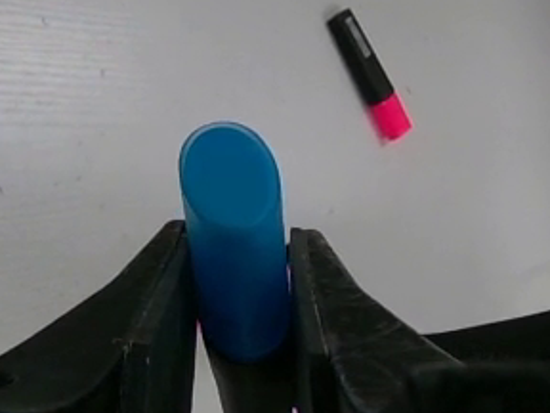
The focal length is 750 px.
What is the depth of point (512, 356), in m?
0.169
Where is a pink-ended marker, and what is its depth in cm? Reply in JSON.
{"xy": [388, 109], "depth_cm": 56.9}
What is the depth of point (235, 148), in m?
0.119
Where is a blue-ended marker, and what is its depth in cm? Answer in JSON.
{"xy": [226, 165], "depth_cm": 11.8}
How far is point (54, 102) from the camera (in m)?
0.390
